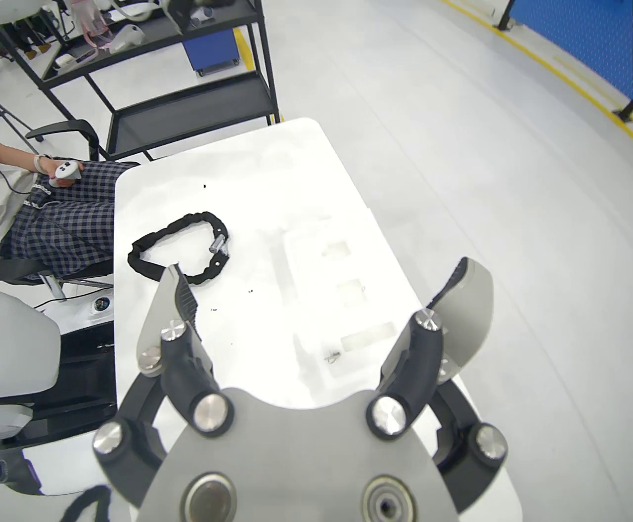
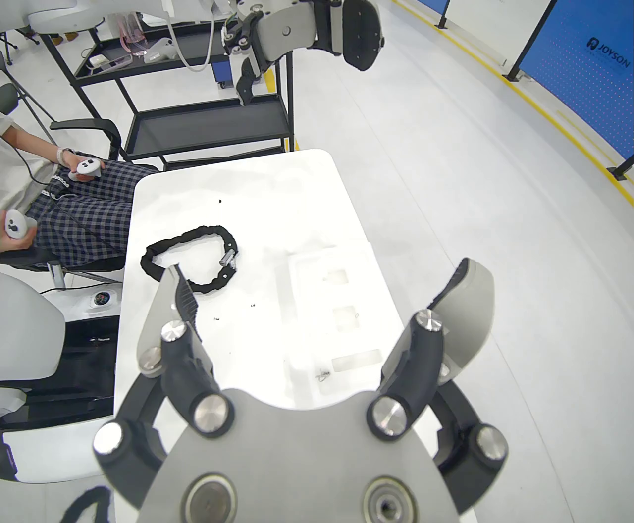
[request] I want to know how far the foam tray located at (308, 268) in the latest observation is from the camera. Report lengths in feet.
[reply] 1.8 feet
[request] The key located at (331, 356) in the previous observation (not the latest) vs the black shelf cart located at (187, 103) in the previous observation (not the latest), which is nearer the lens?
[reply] The key
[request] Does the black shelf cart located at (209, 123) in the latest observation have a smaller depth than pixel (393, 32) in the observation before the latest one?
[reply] Yes
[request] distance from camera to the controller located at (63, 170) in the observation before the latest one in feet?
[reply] 2.1 feet
